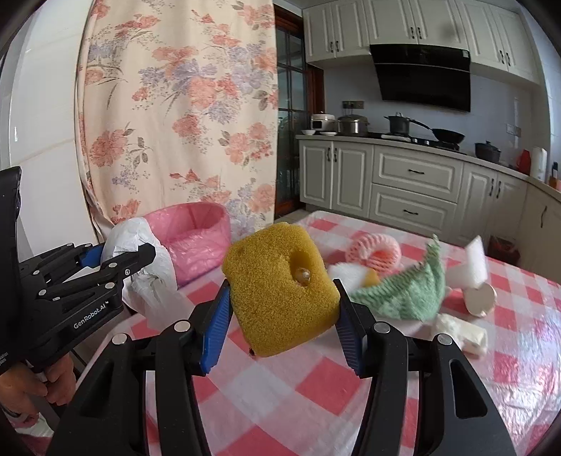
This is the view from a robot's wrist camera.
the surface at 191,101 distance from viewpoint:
20.4 inches.
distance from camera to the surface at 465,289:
9.1 inches.
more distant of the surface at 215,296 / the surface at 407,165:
The surface at 407,165.
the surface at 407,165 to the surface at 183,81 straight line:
61.3 inches.
